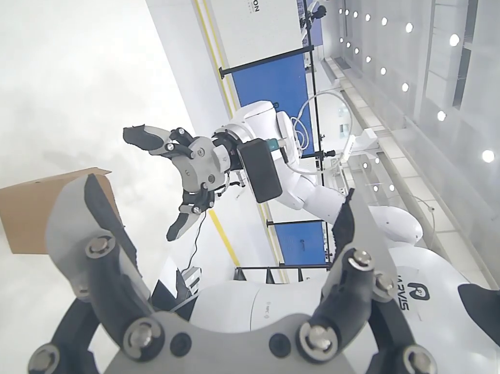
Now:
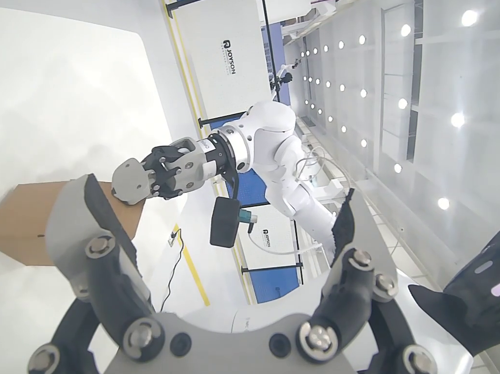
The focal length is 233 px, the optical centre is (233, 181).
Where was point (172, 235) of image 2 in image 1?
hidden
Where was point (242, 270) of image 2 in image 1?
[267, 223]
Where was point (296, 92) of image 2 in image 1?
[330, 29]
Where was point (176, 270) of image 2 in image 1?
[202, 228]
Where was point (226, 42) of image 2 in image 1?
out of view
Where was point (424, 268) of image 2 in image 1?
[457, 222]
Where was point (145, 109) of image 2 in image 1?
[148, 71]
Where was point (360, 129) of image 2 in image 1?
[403, 70]
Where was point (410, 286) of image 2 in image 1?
[460, 286]
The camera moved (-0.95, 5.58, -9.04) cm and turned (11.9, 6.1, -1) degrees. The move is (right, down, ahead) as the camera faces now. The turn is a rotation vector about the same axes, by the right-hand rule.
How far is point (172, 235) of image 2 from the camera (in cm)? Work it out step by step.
Match in image 1: hidden, so can't triangulate
Depth ≈ 204.5 cm
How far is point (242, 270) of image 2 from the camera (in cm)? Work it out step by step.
Match in image 1: (267, 223)
Lens distortion: small
Corrected for the turn = (267, 223) rotated by (-11.9, -6.1, 1) degrees = (242, 275)
Disparity in y = 275 - 270 = 5 px, too small to triangulate
Depth ≈ 455.3 cm
